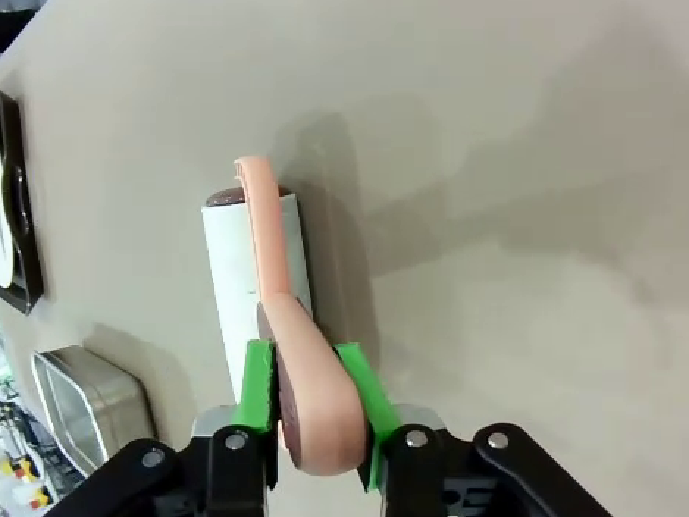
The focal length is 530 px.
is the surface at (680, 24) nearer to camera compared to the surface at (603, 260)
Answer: yes
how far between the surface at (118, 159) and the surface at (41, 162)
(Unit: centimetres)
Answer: Straight line: 20.5 centimetres.
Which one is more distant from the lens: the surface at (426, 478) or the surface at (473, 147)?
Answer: the surface at (473, 147)
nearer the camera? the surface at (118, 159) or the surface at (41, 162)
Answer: The surface at (118, 159).
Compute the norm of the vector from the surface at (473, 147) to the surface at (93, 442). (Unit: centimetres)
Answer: It comes to 53.1 centimetres.
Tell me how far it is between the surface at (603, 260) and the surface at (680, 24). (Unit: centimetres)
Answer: ~8.5 centimetres
